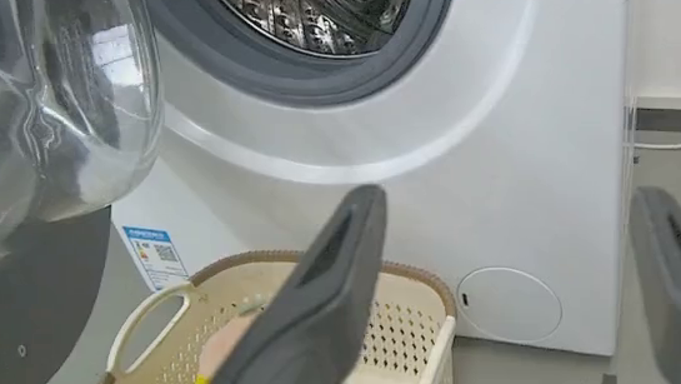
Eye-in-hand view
Point to the machine, then give the depth in cm. Answer: [542, 136], 49.6 cm
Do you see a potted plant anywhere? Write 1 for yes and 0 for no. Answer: 0
